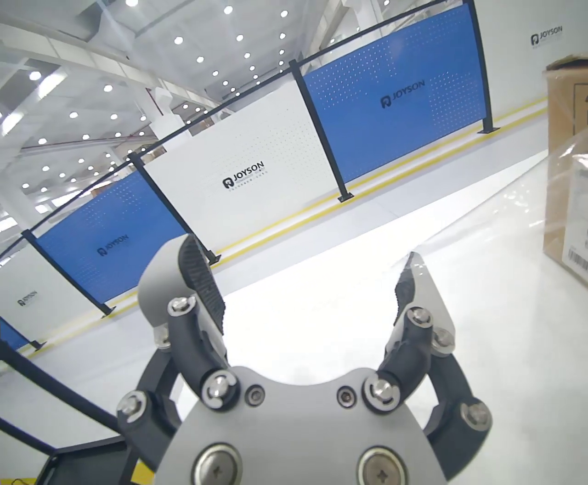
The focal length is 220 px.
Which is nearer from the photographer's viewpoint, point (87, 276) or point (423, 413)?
point (423, 413)

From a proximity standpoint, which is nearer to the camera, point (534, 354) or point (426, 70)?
point (534, 354)

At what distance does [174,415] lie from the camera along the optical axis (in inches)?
2.75

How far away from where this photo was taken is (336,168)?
6.675 ft

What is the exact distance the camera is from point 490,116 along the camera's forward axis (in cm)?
183.7

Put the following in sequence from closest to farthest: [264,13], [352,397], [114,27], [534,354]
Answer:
[352,397]
[534,354]
[114,27]
[264,13]

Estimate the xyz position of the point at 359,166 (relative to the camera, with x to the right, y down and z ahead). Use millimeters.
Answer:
(570, -718, 2047)

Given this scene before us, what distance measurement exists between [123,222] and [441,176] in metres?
2.75

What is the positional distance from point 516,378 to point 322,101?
205.9 cm

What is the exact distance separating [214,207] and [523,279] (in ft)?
7.08

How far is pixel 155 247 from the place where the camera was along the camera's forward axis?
2.08m

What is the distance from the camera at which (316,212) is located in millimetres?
2069

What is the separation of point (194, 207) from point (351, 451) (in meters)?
2.25

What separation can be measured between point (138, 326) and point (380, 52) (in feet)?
9.55

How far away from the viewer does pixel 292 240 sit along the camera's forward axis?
74.20 inches

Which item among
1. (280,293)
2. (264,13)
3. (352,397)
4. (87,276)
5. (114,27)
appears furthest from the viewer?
(264,13)

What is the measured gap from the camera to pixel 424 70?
1.69 meters

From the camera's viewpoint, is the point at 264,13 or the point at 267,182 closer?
the point at 267,182

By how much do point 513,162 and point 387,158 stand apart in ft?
3.06

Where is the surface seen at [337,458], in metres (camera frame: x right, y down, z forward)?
(0.008, 0.048, 0.046)

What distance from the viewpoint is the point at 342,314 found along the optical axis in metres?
0.26

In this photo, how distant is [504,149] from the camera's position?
1591mm

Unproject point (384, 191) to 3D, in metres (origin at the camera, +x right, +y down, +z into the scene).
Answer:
(0.731, -0.442, 1.877)
